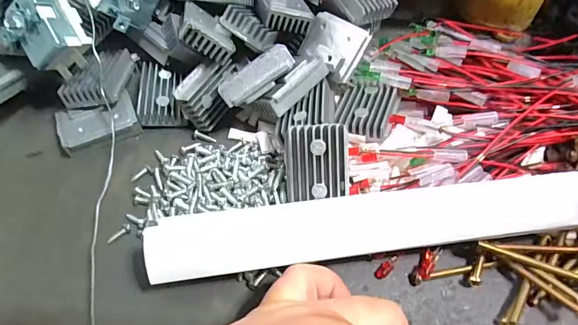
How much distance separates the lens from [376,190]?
22.0 cm

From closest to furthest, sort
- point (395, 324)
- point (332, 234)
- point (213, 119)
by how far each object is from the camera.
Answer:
point (395, 324)
point (332, 234)
point (213, 119)

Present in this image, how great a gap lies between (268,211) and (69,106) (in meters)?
0.14

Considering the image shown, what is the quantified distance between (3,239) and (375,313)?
0.644 feet

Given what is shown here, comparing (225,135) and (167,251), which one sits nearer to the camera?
(167,251)

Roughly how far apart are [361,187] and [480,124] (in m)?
0.08

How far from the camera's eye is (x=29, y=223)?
0.698 feet

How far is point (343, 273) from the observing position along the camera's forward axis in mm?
201

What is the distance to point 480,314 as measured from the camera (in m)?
0.19

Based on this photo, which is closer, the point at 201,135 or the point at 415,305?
the point at 415,305

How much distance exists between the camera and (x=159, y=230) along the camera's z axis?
0.18 m

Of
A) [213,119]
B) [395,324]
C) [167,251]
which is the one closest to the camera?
[395,324]

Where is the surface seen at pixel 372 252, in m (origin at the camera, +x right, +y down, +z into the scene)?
(0.043, 0.047, 0.204)

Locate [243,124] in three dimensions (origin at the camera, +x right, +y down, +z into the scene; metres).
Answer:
(-0.030, -0.025, 0.252)

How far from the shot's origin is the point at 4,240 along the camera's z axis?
0.21m

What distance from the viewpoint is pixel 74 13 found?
0.22 meters

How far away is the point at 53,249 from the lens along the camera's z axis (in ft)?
0.68

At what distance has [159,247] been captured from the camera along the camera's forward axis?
7.10 inches

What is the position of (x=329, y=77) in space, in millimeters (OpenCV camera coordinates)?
(25, -53, 243)

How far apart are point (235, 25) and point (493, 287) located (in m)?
0.20

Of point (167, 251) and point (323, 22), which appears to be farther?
point (323, 22)

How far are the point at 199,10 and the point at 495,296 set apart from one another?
0.23 metres

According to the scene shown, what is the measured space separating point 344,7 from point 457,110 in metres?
0.10
